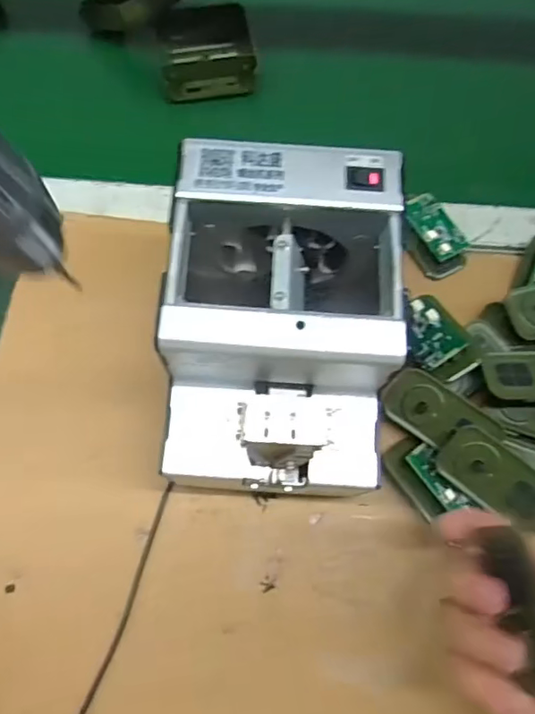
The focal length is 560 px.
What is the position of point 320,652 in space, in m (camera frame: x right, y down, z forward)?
(0.033, 0.185, 0.356)

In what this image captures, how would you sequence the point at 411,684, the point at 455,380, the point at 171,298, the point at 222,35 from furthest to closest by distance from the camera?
1. the point at 222,35
2. the point at 455,380
3. the point at 411,684
4. the point at 171,298

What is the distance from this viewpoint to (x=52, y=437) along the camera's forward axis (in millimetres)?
407

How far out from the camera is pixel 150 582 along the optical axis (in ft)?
1.203

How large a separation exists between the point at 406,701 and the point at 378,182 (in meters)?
0.305

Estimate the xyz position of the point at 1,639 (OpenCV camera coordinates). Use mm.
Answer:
(-167, 176, 350)

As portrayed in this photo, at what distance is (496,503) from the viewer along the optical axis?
355 millimetres

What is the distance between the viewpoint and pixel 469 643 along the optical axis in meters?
0.282

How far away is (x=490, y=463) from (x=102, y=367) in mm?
288

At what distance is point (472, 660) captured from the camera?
0.279m

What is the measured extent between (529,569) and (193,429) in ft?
0.609

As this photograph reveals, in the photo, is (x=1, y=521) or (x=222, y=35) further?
(x=222, y=35)

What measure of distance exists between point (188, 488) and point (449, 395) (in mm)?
189

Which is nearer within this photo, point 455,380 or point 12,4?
point 455,380

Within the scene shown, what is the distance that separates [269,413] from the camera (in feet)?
0.986

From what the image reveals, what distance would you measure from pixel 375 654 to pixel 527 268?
30.3 centimetres

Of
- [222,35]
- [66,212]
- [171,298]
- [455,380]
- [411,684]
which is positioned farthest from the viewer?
[222,35]

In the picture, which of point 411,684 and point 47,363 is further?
point 47,363

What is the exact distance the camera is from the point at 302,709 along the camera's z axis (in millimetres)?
345

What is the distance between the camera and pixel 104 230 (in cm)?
45.6

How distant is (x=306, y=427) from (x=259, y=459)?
0.114 ft

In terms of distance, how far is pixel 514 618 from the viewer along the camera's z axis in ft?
0.907

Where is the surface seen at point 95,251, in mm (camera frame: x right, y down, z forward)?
(-143, -88, 454)
